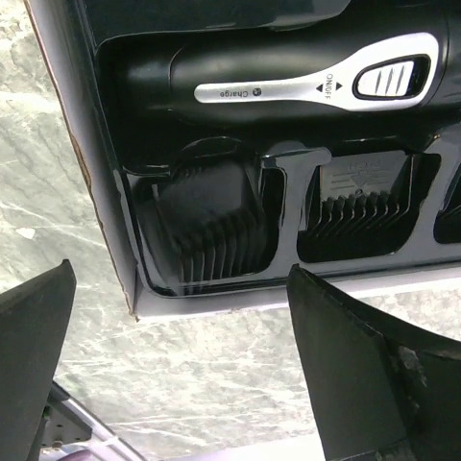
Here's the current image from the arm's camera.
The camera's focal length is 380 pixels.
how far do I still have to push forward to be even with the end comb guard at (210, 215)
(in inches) around 0.9 in
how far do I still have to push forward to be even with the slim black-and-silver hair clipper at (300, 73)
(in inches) around 1.2 in
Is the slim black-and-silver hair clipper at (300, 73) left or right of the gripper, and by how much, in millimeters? right: 39 mm
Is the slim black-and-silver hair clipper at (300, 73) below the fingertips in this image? no
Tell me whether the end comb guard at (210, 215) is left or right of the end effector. right
